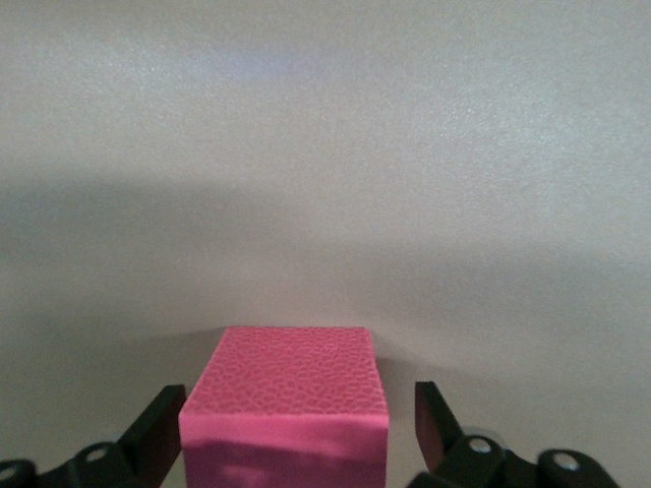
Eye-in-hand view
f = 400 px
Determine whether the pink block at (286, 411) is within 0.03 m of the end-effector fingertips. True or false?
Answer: False
